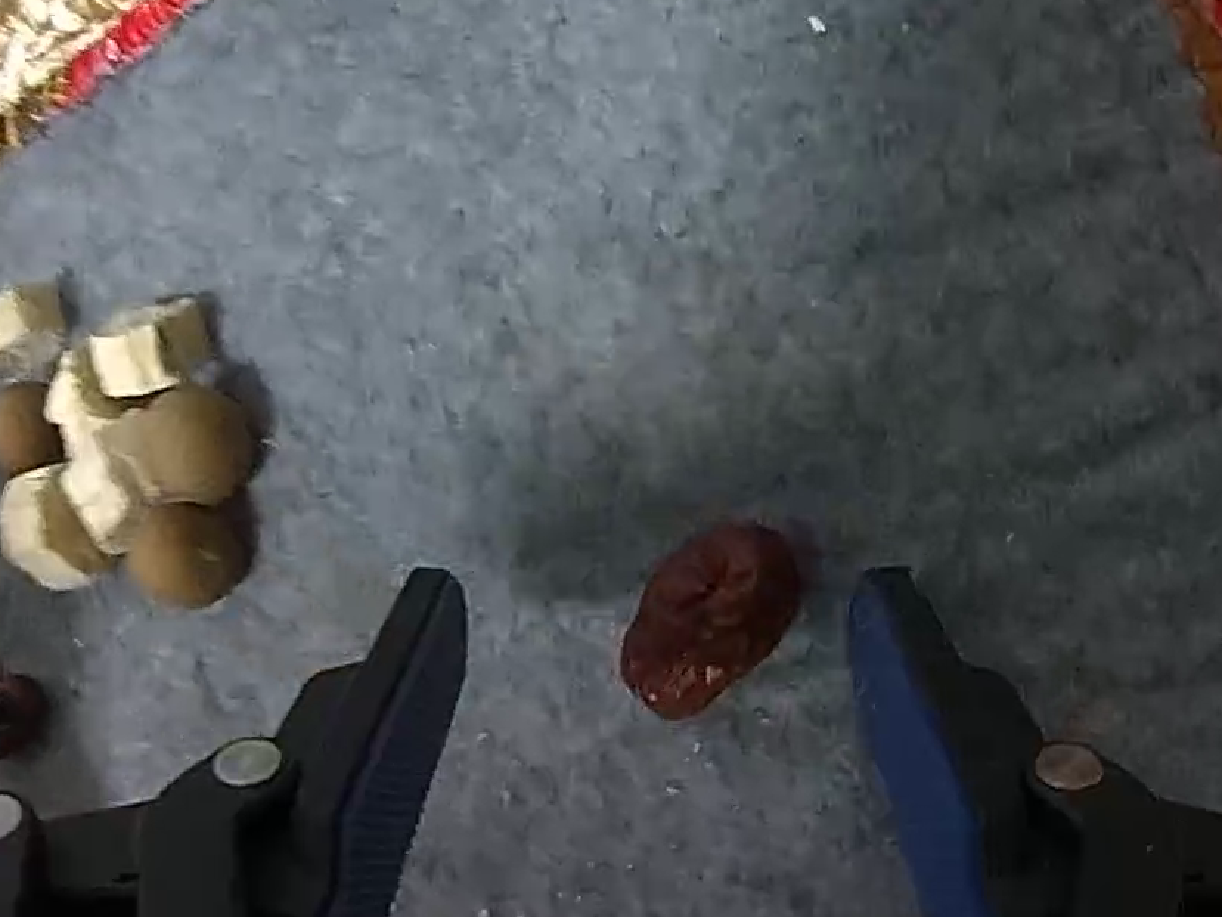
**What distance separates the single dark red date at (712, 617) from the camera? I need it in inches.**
About 5 in

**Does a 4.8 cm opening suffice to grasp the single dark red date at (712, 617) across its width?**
Yes

